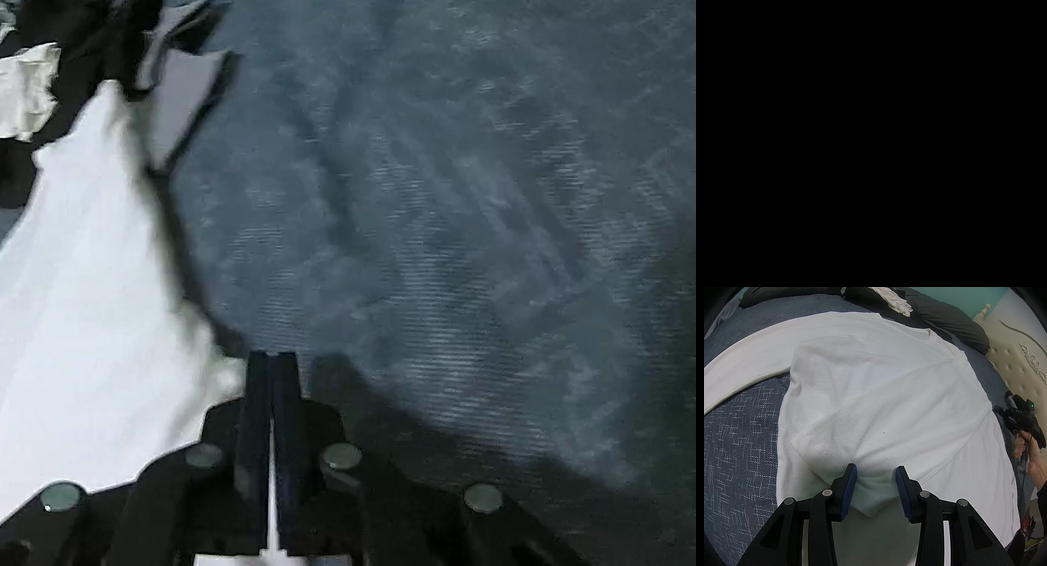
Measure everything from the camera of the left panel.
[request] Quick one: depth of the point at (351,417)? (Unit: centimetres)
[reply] roughly 11.9 centimetres
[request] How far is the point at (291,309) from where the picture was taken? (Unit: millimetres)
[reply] roughly 142 millimetres
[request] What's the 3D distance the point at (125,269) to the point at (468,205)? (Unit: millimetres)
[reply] roughly 140 millimetres
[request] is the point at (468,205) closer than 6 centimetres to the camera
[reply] no
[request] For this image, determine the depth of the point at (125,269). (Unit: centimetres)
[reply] roughly 17.9 centimetres
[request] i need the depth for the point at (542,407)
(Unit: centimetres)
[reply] roughly 9.4 centimetres
